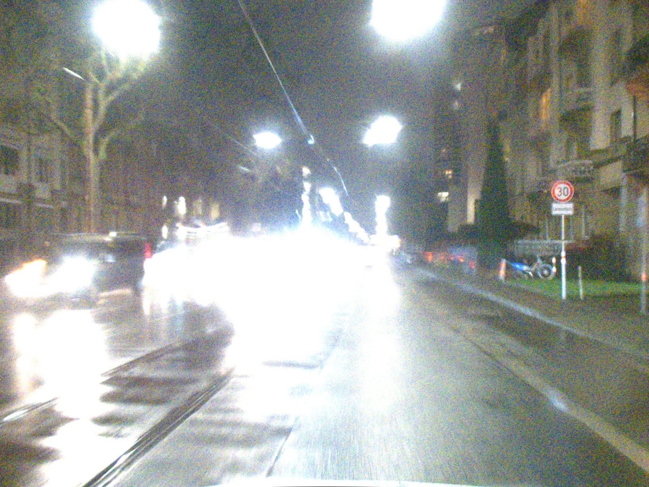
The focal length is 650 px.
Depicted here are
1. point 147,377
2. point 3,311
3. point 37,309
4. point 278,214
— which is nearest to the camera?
point 147,377

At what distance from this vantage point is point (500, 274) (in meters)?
28.3

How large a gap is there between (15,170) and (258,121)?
14.9 meters

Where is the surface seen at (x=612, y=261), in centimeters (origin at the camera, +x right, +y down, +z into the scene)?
(1217, 73, 2769)

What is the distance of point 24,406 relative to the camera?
21.2 ft

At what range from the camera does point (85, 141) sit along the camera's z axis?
85.5ft

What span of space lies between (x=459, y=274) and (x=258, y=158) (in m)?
22.4

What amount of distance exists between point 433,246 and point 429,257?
1004 mm

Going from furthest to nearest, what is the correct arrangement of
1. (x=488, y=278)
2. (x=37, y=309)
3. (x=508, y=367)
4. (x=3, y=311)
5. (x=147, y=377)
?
(x=488, y=278)
(x=3, y=311)
(x=37, y=309)
(x=508, y=367)
(x=147, y=377)

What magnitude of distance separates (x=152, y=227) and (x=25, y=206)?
20.9 m

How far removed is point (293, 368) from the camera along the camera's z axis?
8.55m

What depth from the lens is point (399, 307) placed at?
55.5 ft

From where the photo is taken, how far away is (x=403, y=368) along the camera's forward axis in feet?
28.8

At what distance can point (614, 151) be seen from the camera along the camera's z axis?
31.0 meters

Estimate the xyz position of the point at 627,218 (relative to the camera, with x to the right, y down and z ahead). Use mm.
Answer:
(13004, -1011, 28139)

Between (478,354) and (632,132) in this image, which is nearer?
(478,354)

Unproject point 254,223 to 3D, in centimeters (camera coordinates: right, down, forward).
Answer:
(-591, -167, 5554)

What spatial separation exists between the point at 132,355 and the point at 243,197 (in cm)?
3946

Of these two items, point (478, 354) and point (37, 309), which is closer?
point (478, 354)

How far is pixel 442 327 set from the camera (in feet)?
43.4

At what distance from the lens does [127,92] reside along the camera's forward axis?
25682 millimetres

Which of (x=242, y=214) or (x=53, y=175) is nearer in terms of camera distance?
(x=53, y=175)

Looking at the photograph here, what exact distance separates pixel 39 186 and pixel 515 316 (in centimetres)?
3235
